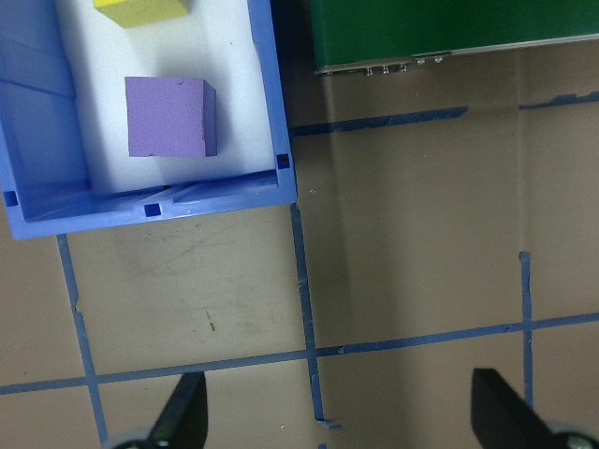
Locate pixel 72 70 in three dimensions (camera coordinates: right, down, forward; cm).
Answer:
(-20.3, -13.6, 38.1)

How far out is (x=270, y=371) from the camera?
48.0 cm

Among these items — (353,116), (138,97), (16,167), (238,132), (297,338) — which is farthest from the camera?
(297,338)

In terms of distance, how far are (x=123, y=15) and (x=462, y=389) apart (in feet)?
1.651

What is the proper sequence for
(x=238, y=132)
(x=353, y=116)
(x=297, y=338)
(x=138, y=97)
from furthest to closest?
(x=297, y=338)
(x=353, y=116)
(x=238, y=132)
(x=138, y=97)

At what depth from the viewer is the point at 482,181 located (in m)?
0.447

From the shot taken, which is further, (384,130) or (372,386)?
(372,386)

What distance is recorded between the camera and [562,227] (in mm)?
458

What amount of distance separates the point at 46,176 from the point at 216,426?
325 millimetres

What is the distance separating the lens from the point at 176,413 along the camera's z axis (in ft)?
0.378

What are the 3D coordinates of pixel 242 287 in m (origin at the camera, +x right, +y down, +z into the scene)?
(-0.064, 0.067, 0.461)

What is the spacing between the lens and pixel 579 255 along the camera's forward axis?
1.523 ft

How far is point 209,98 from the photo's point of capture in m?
0.358

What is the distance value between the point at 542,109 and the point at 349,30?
0.224 m

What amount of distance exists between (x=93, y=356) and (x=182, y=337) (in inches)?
3.93

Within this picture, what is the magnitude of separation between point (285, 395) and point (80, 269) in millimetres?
260

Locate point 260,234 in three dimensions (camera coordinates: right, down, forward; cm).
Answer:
(-4.4, 1.0, 45.1)

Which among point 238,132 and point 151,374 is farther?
point 151,374

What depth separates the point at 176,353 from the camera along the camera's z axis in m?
0.473

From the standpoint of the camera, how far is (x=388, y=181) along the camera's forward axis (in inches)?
17.49

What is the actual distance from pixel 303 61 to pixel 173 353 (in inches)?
13.20

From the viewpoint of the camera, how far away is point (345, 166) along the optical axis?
0.440m
